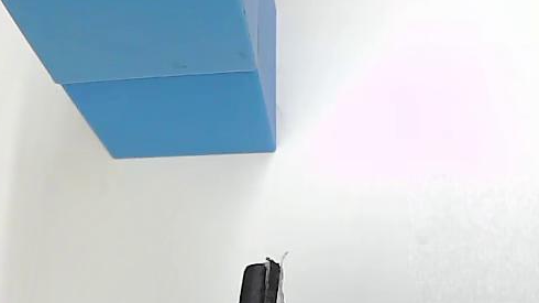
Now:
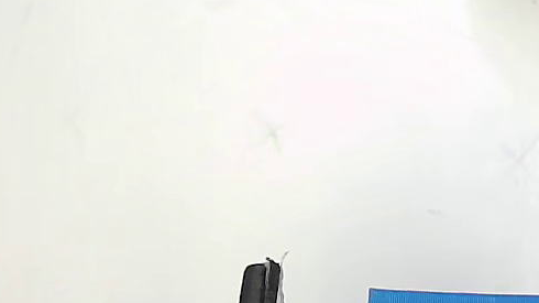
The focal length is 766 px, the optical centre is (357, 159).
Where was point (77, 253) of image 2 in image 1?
out of view
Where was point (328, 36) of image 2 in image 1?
out of view
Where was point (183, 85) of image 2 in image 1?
out of view
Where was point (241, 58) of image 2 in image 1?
out of view
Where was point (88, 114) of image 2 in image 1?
out of view
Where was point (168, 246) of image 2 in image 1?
out of view
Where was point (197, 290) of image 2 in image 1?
out of view
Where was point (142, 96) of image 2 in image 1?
out of view
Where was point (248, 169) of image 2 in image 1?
out of view
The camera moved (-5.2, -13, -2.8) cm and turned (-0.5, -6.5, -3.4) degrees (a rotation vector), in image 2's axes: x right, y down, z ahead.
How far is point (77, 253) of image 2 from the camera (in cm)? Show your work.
Same point in image 1: out of view, so can't triangulate
Depth ≈ 29.7 cm
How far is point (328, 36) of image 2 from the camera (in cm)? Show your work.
Same point in image 1: out of view, so can't triangulate
Depth ≈ 32.6 cm
